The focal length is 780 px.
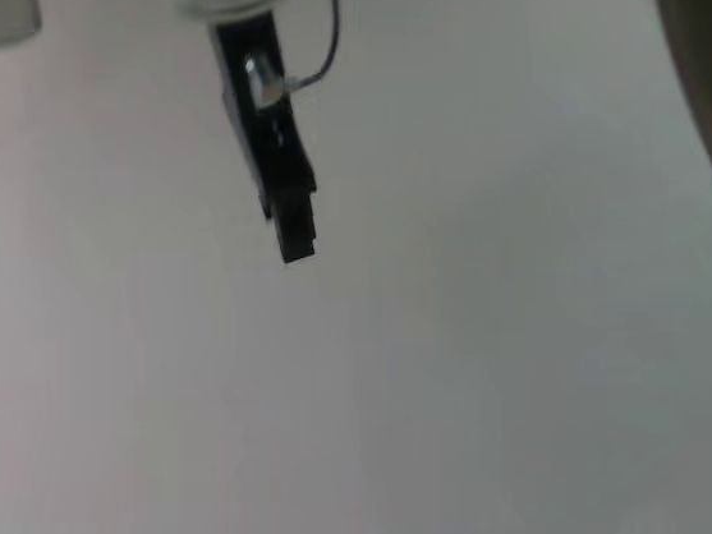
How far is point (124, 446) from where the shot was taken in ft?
1.58

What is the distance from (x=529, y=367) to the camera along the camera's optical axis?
479 millimetres

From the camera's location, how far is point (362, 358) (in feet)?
1.59

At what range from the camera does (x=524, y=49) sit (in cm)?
51.7

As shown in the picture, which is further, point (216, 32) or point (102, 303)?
point (102, 303)

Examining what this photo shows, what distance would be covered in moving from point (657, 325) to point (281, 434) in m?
0.24

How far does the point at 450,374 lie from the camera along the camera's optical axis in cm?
48.0

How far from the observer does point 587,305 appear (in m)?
0.48

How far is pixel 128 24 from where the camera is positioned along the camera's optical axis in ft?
1.74

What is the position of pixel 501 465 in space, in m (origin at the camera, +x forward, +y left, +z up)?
(0.470, -0.087, -0.119)

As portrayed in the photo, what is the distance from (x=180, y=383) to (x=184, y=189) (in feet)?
0.41

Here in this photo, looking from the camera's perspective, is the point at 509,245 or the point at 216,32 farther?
the point at 509,245

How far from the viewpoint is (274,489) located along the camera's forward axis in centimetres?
47.2

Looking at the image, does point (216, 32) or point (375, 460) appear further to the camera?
point (375, 460)

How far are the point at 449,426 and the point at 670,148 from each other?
0.23m

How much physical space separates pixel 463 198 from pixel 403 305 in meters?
0.08

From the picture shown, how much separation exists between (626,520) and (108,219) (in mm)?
370

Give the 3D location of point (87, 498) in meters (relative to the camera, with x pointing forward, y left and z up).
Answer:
(0.476, 0.162, -0.141)

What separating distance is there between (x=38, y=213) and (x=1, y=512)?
187 mm

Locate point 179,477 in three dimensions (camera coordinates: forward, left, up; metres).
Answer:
(0.476, 0.107, -0.128)

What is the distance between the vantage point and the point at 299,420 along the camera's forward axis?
1.572 feet
